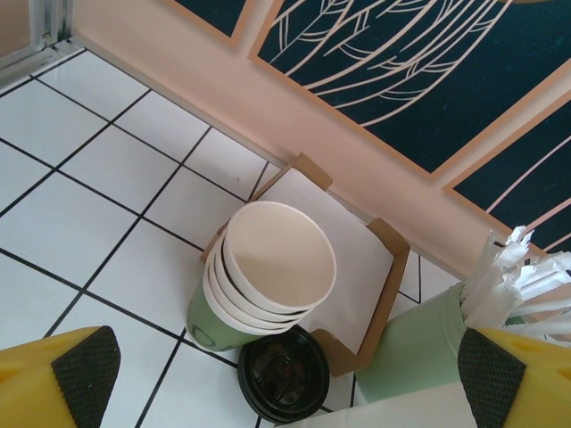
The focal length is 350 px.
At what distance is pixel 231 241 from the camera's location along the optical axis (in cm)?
23.8

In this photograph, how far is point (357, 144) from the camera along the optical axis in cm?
53.1

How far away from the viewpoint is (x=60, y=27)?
1.652 ft

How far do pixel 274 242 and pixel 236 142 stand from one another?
0.280m

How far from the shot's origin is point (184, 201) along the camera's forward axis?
1.403 feet

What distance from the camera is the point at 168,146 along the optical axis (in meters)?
0.464

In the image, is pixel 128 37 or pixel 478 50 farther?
pixel 128 37

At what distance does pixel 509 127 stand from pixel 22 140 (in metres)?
0.582

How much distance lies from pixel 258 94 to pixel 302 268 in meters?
0.319

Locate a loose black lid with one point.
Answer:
[284, 374]

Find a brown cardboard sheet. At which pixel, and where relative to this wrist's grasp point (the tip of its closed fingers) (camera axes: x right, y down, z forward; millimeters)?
(388, 245), offset (150, 9, 418)

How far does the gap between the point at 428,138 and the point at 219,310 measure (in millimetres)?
390

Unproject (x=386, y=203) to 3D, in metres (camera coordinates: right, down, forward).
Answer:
(0.172, -0.021, 0.591)

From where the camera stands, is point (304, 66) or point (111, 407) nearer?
point (111, 407)

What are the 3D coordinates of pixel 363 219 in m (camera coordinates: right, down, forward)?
(0.132, 0.006, 0.584)

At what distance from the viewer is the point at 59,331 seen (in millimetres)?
293

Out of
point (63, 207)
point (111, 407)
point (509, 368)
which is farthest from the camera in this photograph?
point (63, 207)

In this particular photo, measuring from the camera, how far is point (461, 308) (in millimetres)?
313

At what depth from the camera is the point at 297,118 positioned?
1.731 ft
